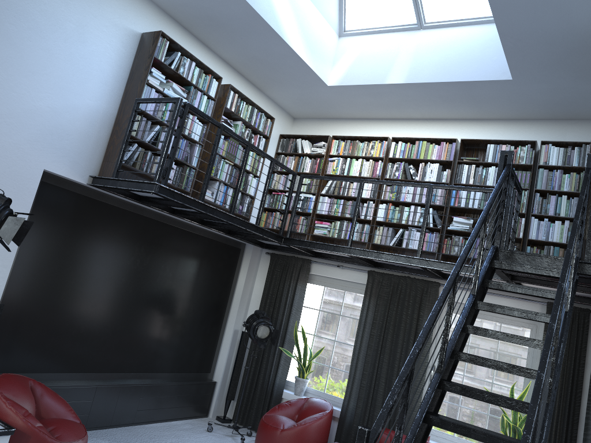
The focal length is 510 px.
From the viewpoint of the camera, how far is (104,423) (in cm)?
552

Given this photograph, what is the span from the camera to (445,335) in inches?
117

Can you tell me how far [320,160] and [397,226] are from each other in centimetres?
149

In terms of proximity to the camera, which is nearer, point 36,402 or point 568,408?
point 36,402

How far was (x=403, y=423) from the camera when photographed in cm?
244

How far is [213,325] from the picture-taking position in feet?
23.1

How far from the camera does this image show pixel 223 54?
6.37m

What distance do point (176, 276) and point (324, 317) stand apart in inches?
81.9

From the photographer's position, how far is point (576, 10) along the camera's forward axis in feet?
13.5

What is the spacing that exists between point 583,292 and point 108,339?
4.77 metres

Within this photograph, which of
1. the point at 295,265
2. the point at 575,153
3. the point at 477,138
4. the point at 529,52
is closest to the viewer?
the point at 529,52

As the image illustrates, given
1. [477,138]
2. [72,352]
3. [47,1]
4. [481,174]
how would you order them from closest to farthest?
[47,1] → [72,352] → [481,174] → [477,138]

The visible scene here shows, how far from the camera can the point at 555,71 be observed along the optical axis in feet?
16.6

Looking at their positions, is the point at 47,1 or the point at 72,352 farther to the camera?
the point at 72,352

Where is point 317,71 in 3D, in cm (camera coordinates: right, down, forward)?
(27, -160, 632)

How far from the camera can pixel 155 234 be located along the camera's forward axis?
5.99 meters

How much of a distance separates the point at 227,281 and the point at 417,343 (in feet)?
16.1

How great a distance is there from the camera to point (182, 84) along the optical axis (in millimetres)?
5804

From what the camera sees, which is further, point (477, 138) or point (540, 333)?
point (477, 138)

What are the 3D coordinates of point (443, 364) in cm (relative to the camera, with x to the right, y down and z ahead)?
(85, 94, 294)

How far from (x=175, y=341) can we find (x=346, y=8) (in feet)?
15.4

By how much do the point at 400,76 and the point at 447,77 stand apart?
0.56 meters

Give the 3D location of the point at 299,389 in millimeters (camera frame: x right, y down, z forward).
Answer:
(49, 2461, 6669)
